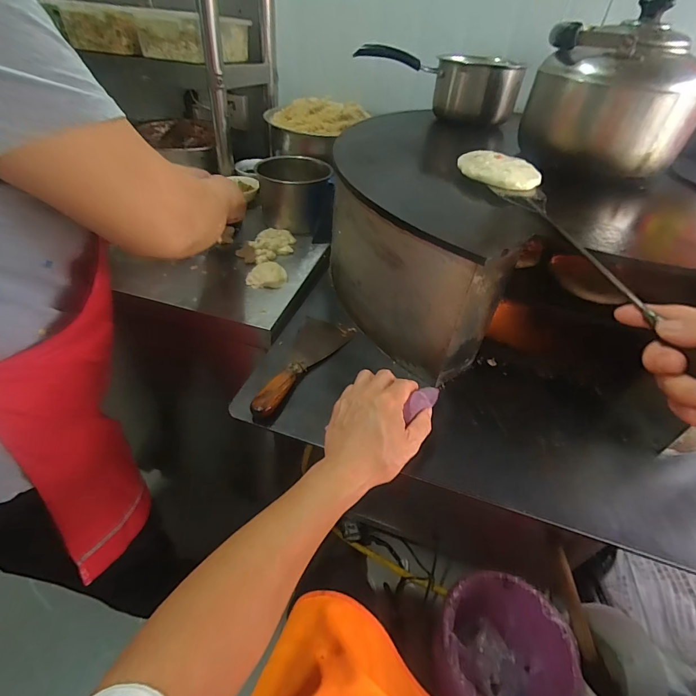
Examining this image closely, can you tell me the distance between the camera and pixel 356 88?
0.93 metres

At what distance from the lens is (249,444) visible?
1.14m

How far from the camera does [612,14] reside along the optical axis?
765 millimetres

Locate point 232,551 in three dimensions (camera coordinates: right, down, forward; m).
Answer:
(-0.098, 0.173, 0.325)

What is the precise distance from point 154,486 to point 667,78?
142.0 centimetres

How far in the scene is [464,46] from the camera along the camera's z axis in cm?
85.6

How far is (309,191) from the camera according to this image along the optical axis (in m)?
0.71

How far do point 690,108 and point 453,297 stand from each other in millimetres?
403

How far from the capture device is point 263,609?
305mm

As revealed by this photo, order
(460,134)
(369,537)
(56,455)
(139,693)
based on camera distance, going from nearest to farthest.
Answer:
(139,693) < (56,455) < (460,134) < (369,537)

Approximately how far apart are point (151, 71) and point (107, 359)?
90.3 centimetres

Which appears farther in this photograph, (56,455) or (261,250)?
(261,250)

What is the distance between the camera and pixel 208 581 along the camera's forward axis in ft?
1.00

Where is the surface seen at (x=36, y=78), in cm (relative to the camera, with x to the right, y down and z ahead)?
(-22.1, -19.1, 27.2)

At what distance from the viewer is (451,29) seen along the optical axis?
0.85m

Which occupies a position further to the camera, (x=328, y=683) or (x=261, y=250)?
(x=261, y=250)

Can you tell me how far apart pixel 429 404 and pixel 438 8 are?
891 mm

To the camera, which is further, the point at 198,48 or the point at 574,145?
the point at 198,48

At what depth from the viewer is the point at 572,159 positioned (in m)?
0.55

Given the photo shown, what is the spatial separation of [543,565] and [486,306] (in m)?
0.71

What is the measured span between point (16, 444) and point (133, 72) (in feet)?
3.29

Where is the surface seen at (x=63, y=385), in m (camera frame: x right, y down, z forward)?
(-0.312, 0.041, 0.421)

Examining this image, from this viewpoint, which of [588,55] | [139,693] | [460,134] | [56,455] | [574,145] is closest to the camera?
[139,693]
